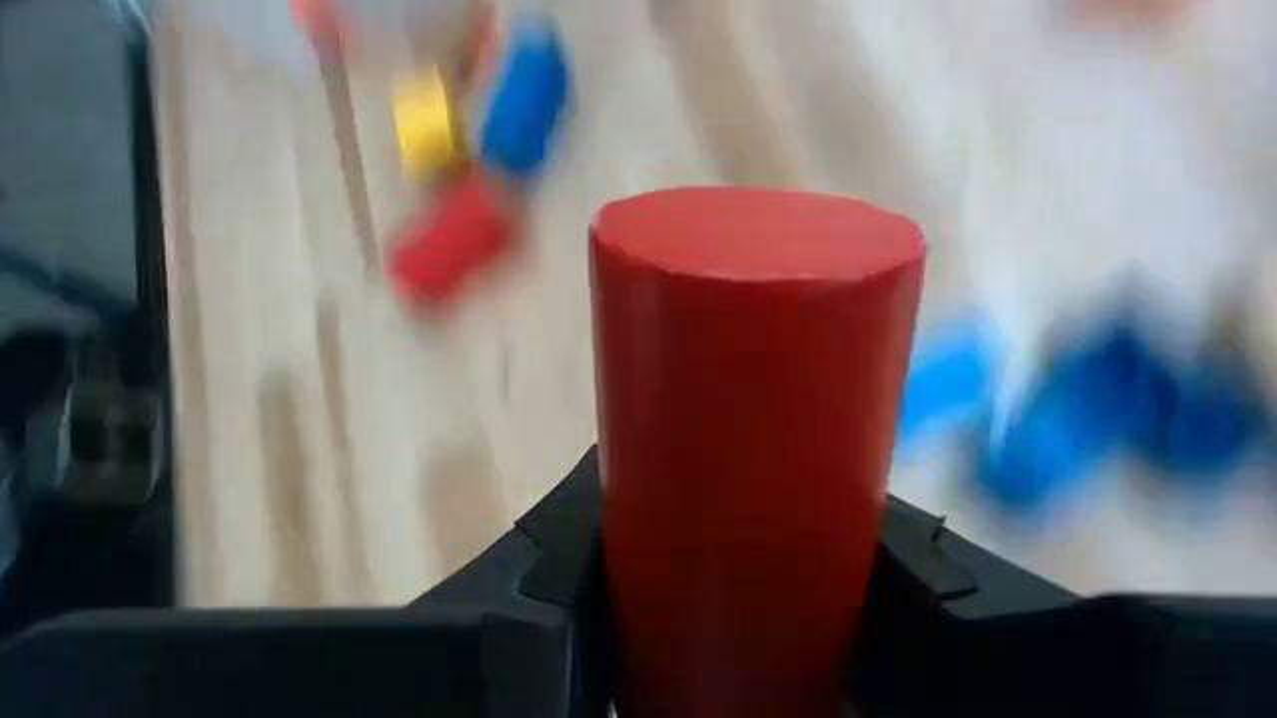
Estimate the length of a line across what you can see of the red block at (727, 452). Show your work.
Physical size ~ 2.9 cm
Opposite edges: (599, 452), (890, 452)
Apparent size = 890 - 599 = 291 px
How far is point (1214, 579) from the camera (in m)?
0.213
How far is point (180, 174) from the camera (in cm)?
40.4
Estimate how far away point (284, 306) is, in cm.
35.4
